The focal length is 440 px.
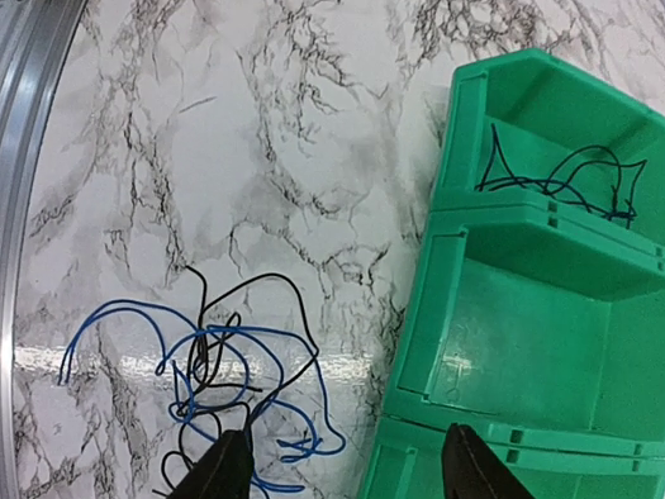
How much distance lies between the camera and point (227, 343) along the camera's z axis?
25.4cm

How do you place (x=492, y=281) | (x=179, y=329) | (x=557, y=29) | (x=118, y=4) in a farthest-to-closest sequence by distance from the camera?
1. (x=557, y=29)
2. (x=118, y=4)
3. (x=492, y=281)
4. (x=179, y=329)

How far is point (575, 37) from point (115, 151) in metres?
0.44

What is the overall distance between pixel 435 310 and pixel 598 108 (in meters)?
0.20

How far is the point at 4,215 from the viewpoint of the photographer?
0.832ft

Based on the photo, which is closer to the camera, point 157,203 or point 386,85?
point 157,203

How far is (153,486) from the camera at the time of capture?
0.739 ft

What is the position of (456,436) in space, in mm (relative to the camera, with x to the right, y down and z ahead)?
(29, 44, 93)

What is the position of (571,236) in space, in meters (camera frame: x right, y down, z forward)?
(0.129, -0.006, 0.211)

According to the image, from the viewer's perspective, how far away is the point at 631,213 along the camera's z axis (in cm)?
28.3

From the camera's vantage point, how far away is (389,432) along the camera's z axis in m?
0.21

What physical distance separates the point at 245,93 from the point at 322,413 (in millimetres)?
223

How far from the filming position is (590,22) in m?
0.38

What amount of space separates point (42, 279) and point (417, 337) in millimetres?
240

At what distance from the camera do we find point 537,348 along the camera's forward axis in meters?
0.27

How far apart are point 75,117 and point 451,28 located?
0.32 m

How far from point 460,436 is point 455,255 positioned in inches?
6.17

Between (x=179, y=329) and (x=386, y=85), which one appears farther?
(x=386, y=85)

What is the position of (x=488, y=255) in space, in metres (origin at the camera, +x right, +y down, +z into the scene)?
(0.099, 0.004, 0.267)

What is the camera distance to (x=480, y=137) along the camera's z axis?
261 mm

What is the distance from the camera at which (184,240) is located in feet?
0.87

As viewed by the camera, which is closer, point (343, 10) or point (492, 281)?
point (492, 281)

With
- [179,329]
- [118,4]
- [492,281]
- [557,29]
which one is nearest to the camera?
[179,329]
